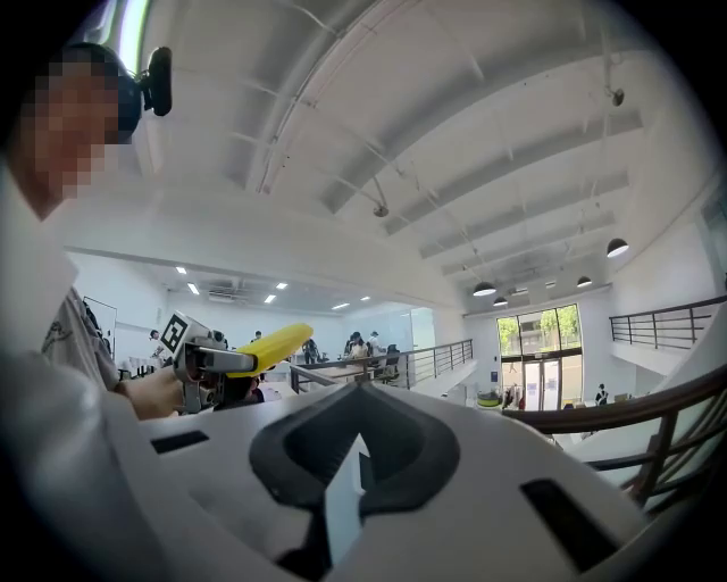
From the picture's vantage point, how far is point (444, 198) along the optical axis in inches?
108.08

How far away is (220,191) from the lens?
1.720m

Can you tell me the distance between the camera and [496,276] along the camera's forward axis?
538.6 centimetres

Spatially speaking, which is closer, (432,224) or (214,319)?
(432,224)

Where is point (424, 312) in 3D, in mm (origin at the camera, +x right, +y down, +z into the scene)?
(1958, 507, 5393)

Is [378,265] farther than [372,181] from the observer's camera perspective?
Yes

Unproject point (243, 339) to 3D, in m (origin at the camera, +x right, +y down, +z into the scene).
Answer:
(-4.207, 1.499, 5.217)

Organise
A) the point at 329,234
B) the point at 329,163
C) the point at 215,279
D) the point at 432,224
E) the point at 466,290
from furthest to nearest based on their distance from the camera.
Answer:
the point at 466,290, the point at 215,279, the point at 432,224, the point at 329,234, the point at 329,163

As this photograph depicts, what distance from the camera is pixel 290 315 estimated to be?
246.35 inches

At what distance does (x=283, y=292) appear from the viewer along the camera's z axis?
5.847m

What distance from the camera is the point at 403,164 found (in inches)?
84.92

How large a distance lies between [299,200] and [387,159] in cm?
153.4

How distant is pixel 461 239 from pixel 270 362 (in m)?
4.681

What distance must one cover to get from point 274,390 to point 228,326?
4.957m

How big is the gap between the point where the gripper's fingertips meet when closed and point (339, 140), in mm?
2579

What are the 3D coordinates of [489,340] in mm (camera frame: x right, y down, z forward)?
(5086, 1789, 5988)

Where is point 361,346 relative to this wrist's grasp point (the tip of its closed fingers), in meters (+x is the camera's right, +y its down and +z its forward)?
(-0.042, 1.082, 3.730)

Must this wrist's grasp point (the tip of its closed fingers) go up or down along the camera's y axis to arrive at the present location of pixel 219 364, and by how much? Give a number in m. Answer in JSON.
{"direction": "down", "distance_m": 0.046}

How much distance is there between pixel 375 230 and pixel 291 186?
191.0 centimetres

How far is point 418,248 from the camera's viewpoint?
455.8cm

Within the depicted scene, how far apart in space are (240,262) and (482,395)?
8.166 ft

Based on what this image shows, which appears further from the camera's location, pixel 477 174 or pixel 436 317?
pixel 436 317

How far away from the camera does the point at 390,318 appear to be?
5.764m

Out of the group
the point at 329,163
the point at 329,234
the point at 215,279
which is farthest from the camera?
the point at 215,279

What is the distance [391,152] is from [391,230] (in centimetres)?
191.4

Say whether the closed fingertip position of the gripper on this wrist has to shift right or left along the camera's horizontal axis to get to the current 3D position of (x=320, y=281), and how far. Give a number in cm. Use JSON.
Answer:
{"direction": "left", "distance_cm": 65.5}

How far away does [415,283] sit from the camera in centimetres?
425.2
